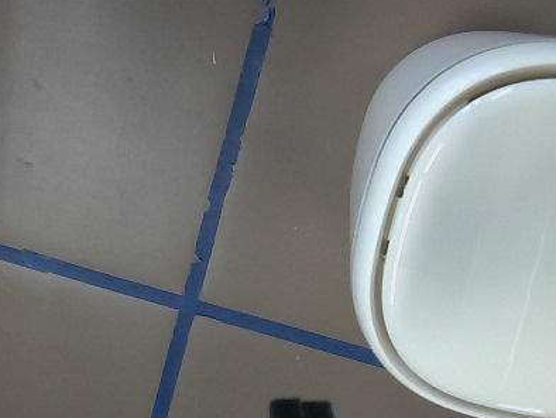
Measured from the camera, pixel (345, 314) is 37 centimetres away.
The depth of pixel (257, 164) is 35 centimetres.
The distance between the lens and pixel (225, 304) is 38 centimetres.
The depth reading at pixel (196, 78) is 34 centimetres.
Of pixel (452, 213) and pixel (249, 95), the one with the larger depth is pixel (249, 95).
